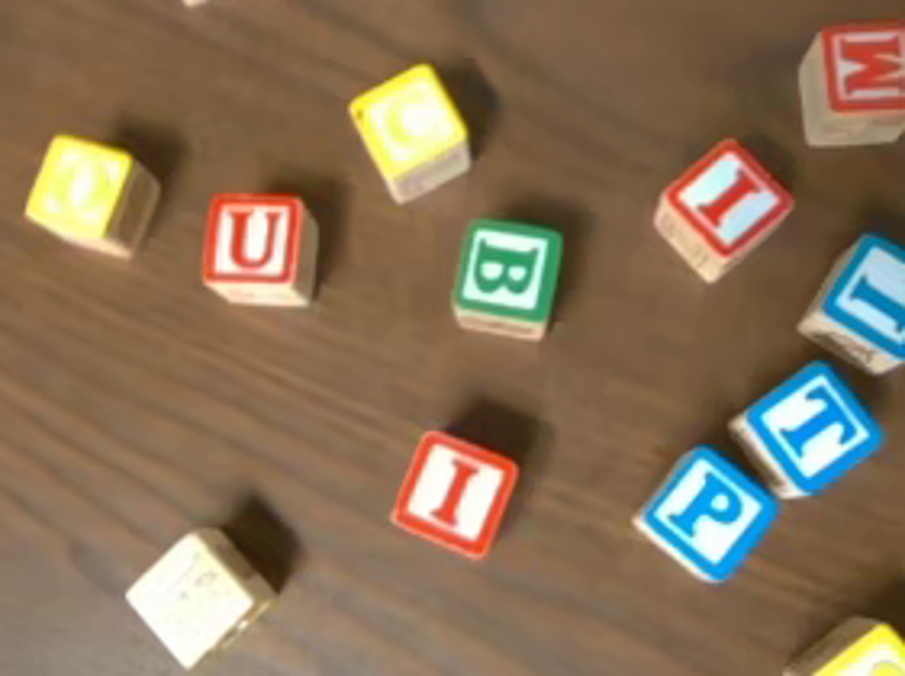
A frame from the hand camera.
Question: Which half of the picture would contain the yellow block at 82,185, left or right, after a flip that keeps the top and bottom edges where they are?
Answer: right

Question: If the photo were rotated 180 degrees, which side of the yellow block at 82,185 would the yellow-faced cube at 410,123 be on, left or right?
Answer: left

